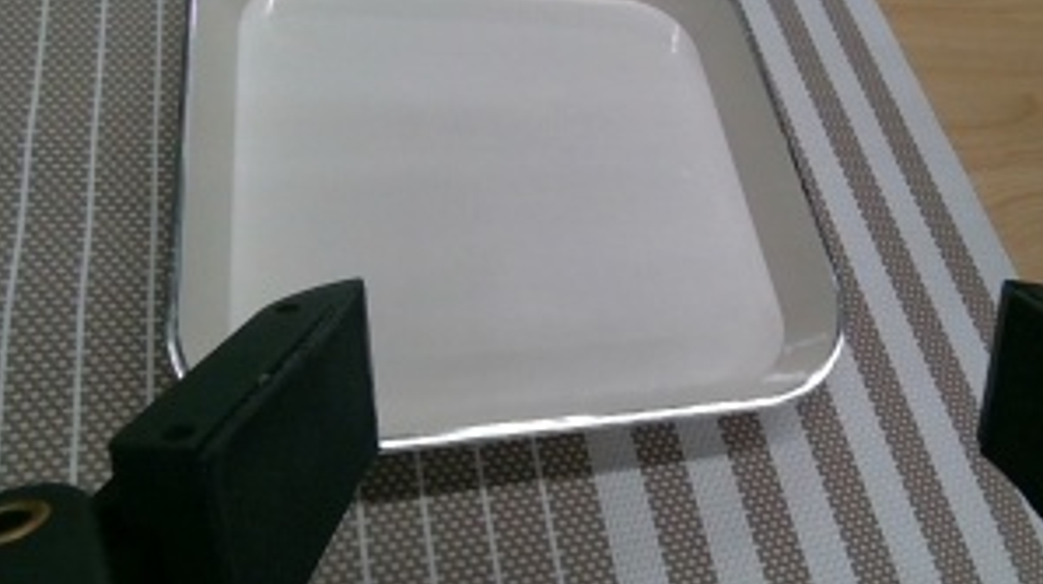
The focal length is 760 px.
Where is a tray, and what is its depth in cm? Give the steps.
Pixel: (484, 138)
Endpoints: (183, 165), (808, 210)
Apparent span = sqrt((808 - 183)^2 + (210 - 165)^2) = 627 px
Actual span ≈ 15.8 cm
Depth = focal length * actual span / apparent span = 760 * 15.8 / 627 = 19.2 cm
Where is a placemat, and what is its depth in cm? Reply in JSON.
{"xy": [789, 547], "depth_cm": 17.5}
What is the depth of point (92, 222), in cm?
16.6
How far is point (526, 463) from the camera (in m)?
0.167
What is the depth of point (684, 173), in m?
0.219
